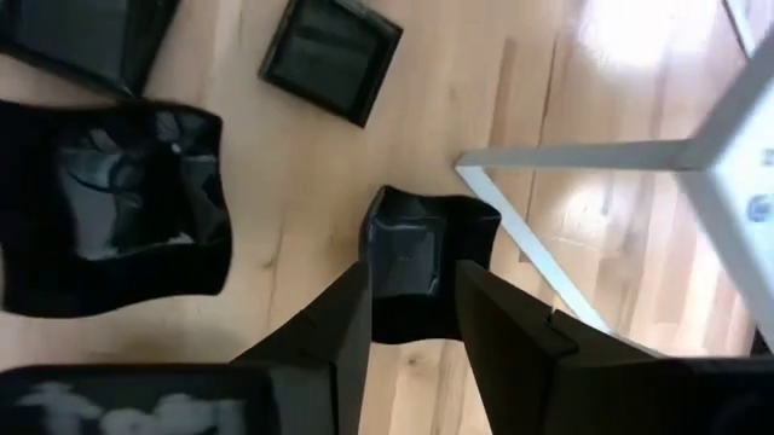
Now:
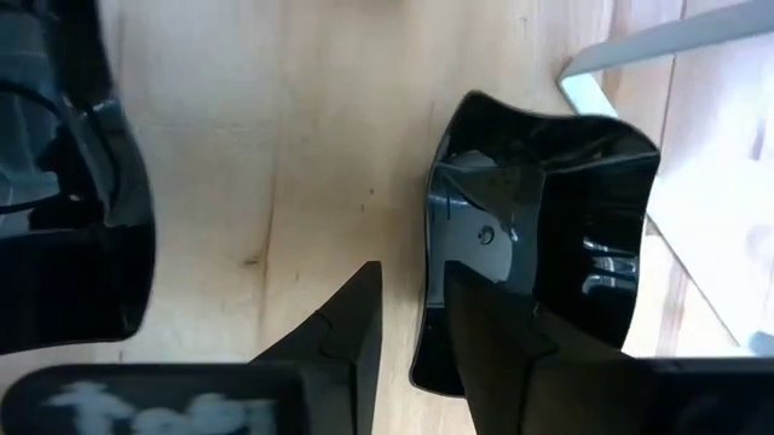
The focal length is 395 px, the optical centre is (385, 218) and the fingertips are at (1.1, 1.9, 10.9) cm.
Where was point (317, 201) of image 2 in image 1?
[305, 232]
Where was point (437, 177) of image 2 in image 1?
[372, 224]
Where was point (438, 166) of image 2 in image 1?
[372, 219]
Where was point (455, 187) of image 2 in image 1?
[382, 229]
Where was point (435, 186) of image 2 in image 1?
[371, 228]
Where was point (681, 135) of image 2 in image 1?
[545, 198]
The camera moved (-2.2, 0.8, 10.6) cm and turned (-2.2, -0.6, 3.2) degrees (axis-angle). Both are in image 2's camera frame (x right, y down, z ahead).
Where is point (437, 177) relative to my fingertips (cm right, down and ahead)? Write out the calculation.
Same point in image 1: (372, 224)
Lens distortion: small
Corrected for the turn = (372, 224) rotated by (2.2, 0.6, -3.2) degrees = (376, 209)
Parallax in x = 376 - 437 = -61 px
Pixels from centre = 376 - 385 = -9 px
Depth = (focal length × move right - pixels from centre × move ahead) / parallax = (395 × (-2.2) - (-9) × 10.6) / (-61) = (-869 - (-95.4)) / (-61) = -773.6 / (-61) = 12.7 cm
Right of the camera = (x - centre x) × depth / focal length = (437 - 385) × 12.7 / 395 = 1.7 cm
Down from the camera = (y - centre y) × depth / focal length = (177 - 218) × 12.7 / 395 = -1.3 cm
Offset = (right, down, depth) - fingertips = (1.7, -1.3, 12.7) - (1.1, 1.9, 10.9) = (0.6, -3.2, 1.8) cm
If I closed now, would that point be between the fingertips? no
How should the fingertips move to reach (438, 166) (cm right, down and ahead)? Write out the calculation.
Same point in image 1: (372, 219)
Lens distortion: small
Corrected for the turn = (372, 219) rotated by (2.2, 0.6, -3.2) degrees = (376, 204)
Parallax in x = 376 - 438 = -62 px
Pixels from centre = 376 - 385 = -9 px
Depth = (focal length × move right - pixels from centre × move ahead) / parallax = (395 × (-2.2) - (-9) × 10.6) / (-62) = (-869 - (-95.4)) / (-62) = -773.6 / (-62) = 12.5 cm
Right of the camera = (x - centre x) × depth / focal length = (438 - 385) × 12.5 / 395 = 1.7 cm
Down from the camera = (y - centre y) × depth / focal length = (166 - 218) × 12.5 / 395 = -1.6 cm
Offset = (right, down, depth) - fingertips = (1.7, -1.6, 12.5) - (1.1, 1.9, 10.9) = (0.6, -3.5, 1.6) cm
If I closed now, would that point be between the fingertips? no
